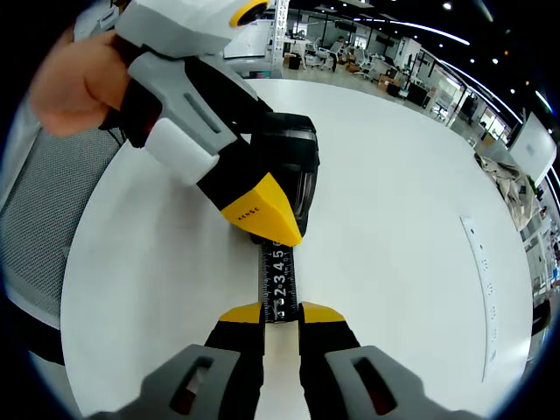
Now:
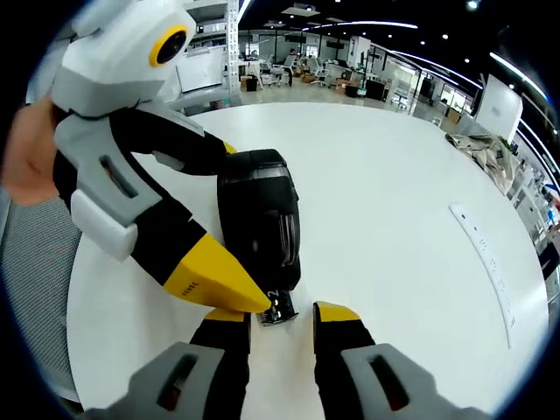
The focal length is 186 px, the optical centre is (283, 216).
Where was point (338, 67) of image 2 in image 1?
[384, 64]
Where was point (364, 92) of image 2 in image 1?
[406, 94]
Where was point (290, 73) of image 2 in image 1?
[335, 58]
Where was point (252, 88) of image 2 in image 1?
[294, 67]
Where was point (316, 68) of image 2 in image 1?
[362, 60]
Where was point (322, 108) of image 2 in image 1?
[360, 97]
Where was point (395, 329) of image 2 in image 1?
[383, 317]
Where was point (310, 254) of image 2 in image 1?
[320, 223]
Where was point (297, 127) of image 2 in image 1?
[332, 109]
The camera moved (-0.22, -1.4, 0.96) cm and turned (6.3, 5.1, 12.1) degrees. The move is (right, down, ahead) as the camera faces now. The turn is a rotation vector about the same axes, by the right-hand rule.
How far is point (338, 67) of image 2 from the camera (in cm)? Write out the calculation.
Same point in image 1: (384, 64)
Lens distortion: too large to triangulate
Depth ~ 346.2 cm
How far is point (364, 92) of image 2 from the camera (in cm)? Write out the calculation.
Same point in image 1: (406, 94)
Lens distortion: too large to triangulate
Depth ~ 334.8 cm
